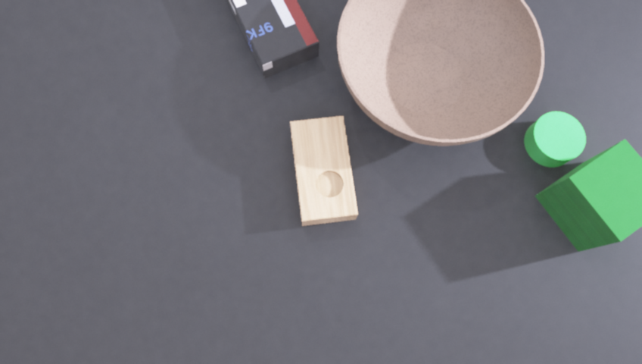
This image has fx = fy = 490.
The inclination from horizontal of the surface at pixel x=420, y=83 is 0°.
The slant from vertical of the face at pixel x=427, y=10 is 51°.
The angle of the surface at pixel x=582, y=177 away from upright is 90°.
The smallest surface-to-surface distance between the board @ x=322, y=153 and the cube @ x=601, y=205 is 123 millimeters.
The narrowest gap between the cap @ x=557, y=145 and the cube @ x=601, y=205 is 6 millimeters.
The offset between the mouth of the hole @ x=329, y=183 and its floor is 3 millimeters.
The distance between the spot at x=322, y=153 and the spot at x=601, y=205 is 168 millimeters.
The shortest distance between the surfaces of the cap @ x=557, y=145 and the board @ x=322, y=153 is 125 millimeters.
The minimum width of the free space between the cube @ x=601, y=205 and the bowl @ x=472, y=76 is 46 millimeters.
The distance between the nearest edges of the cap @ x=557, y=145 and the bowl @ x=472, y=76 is 24 millimeters.
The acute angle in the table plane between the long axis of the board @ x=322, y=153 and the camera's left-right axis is 83°.
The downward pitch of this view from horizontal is 74°.
